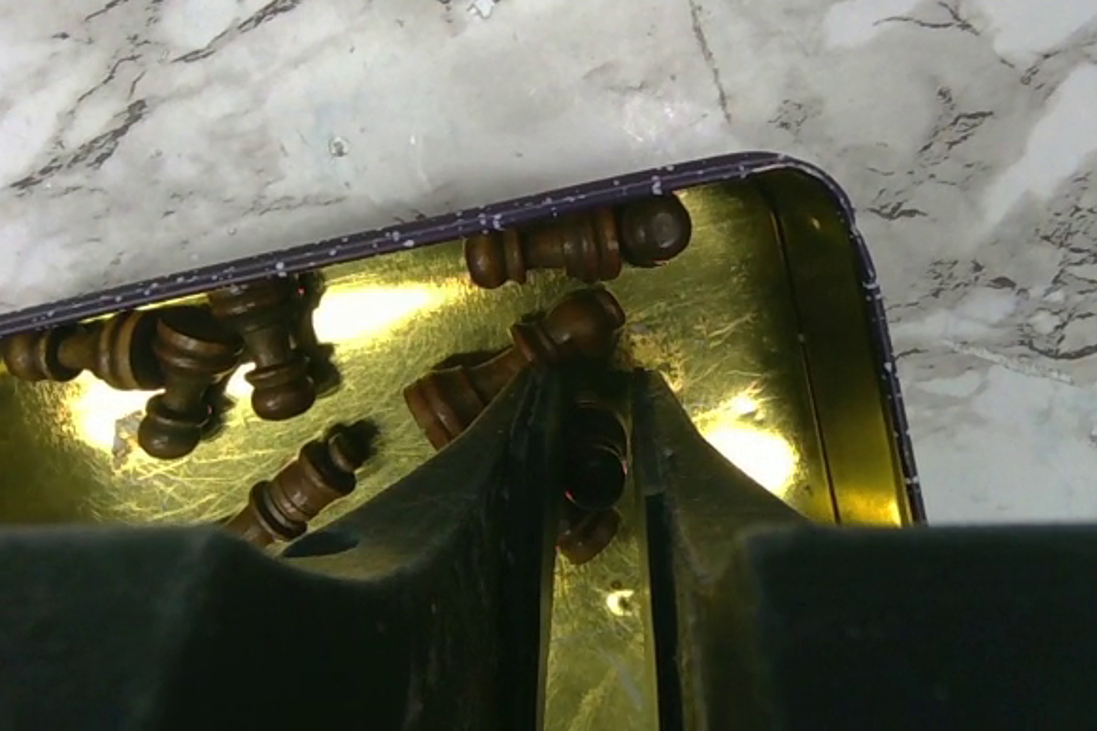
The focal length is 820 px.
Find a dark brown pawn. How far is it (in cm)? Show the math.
Pixel: (639, 235)
Edges: (470, 274), (689, 224)
Span in the image = √((689 - 470)² + (274 - 224)²) = 225 px
True span ≈ 4.0 cm
Distance from the camera = focal length · true span / span in the image = 820 · 4.0 / 225 = 14.6 cm
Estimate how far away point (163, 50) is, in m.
0.157
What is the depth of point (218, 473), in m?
0.163
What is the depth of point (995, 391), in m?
0.177
